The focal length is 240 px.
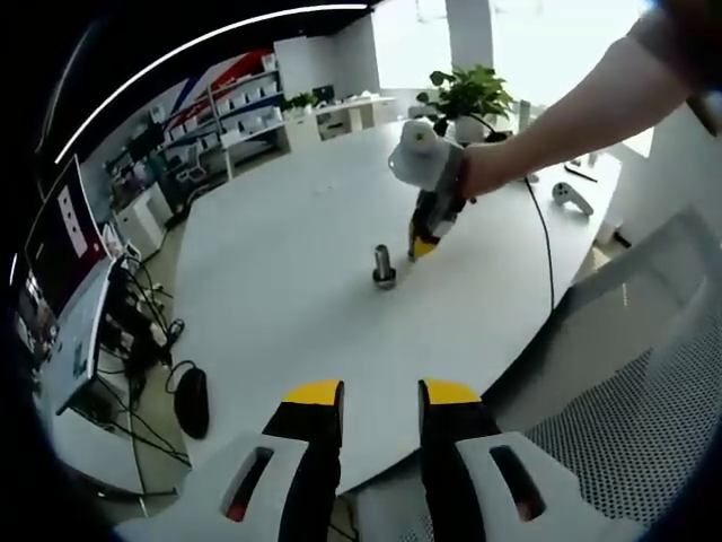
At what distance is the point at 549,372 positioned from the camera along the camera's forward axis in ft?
0.751

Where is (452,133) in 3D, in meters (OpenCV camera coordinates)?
(0.353, -0.673, 0.942)

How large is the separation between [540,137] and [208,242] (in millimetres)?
743

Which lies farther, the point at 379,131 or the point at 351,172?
the point at 379,131

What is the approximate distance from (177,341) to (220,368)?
14.6 centimetres

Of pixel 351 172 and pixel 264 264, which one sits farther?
pixel 351 172

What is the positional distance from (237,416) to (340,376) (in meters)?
0.155

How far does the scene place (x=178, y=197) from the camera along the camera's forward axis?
8.969ft

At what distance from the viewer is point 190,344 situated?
1.032 ft

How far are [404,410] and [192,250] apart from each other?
2.195 ft

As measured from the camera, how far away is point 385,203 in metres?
0.526

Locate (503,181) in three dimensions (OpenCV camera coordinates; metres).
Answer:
(0.148, -0.112, 0.237)

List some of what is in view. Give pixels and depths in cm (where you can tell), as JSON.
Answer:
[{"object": "potted plant", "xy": [467, 95], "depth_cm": 69.9}, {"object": "monitor", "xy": [63, 283]}, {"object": "cable", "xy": [547, 243]}, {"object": "stud", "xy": [382, 267], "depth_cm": 33.2}, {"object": "controller", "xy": [572, 198], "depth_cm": 43.8}, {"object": "mesh chair", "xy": [632, 383]}]

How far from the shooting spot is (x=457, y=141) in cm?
85.3

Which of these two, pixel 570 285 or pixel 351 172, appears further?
pixel 351 172

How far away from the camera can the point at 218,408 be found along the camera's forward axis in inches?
9.46

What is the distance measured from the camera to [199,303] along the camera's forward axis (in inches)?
15.01

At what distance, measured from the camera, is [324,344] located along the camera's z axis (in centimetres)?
30.2
